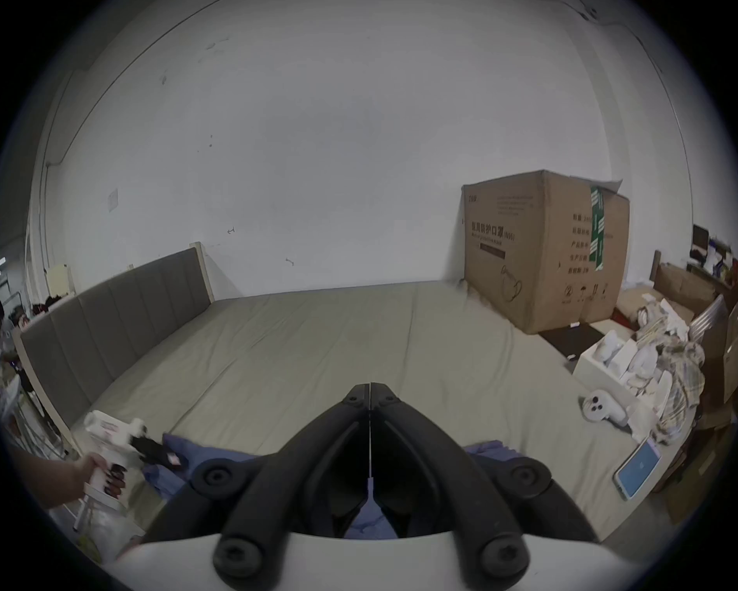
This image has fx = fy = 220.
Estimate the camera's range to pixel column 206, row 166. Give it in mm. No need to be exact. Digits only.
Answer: 916
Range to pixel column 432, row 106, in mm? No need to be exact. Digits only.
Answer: 821
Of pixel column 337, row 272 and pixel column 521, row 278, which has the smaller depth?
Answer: pixel column 521, row 278
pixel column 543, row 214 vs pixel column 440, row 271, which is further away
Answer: pixel column 440, row 271
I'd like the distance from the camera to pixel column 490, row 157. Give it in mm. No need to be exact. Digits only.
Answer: 907
